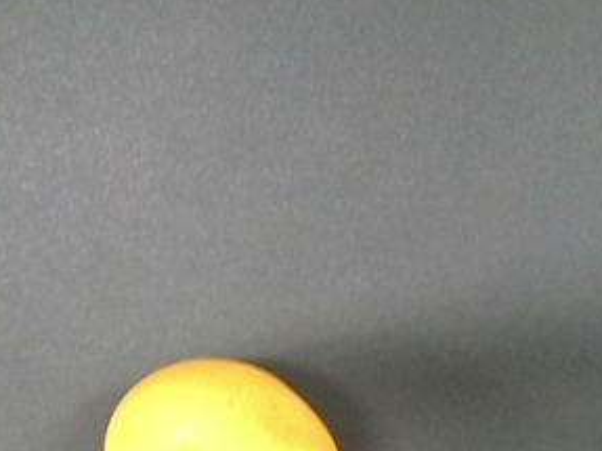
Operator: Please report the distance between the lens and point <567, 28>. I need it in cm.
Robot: 23.4cm
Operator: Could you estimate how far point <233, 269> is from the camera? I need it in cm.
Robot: 22.6cm
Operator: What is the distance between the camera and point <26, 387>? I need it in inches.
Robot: 8.7in
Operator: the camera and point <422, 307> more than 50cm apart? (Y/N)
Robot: N
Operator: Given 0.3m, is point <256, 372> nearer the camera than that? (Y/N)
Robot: Y
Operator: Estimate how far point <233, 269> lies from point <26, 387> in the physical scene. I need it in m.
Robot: 0.068m
